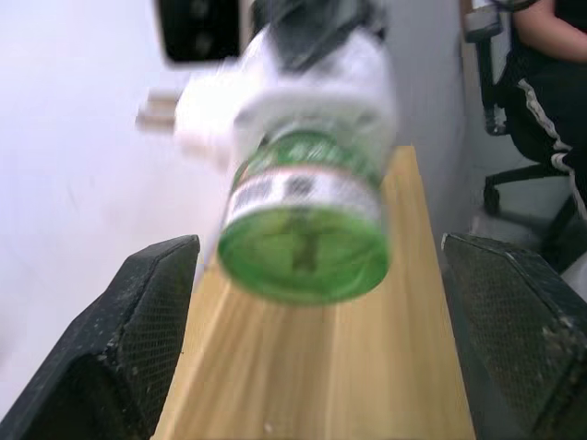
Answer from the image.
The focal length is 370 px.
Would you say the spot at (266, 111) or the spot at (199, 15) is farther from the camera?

the spot at (199, 15)

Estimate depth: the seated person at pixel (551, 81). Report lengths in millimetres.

approx. 924 millimeters

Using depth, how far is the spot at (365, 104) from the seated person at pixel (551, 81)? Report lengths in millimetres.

approx. 1081 millimeters

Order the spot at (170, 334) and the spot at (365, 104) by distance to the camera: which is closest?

the spot at (170, 334)

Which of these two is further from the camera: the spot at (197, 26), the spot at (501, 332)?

the spot at (197, 26)

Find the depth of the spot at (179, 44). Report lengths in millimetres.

approx. 184 millimeters

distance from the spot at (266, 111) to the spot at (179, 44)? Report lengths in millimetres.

approx. 107 millimeters

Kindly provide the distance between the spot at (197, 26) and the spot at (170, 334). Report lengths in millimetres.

approx. 161 millimeters

